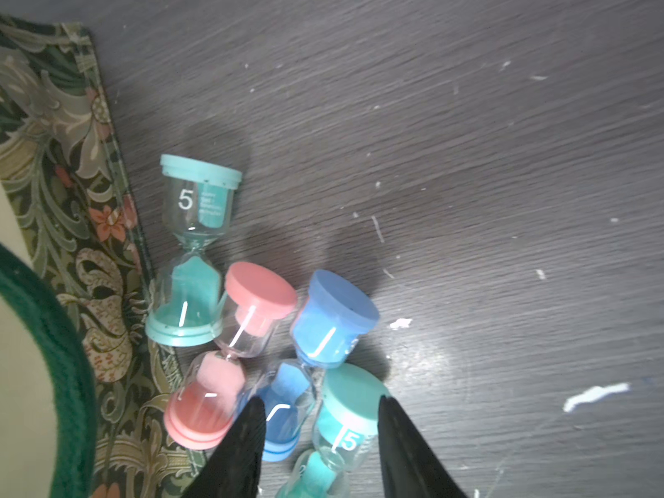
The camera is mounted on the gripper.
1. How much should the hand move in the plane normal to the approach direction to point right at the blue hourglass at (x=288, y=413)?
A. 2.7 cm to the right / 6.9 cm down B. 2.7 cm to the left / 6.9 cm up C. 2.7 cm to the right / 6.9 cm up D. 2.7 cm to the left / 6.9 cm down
D.
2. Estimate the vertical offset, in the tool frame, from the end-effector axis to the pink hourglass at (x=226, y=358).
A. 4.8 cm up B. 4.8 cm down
B.
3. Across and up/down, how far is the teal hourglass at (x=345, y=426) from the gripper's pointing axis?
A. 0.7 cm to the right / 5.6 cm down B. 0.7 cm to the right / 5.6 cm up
A.
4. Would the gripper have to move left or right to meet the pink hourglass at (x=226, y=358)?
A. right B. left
B.
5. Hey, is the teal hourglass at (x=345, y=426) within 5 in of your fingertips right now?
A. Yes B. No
A.
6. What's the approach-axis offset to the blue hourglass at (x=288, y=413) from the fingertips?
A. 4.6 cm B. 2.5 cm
A.
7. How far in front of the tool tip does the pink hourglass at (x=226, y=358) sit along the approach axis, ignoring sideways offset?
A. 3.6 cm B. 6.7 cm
B.
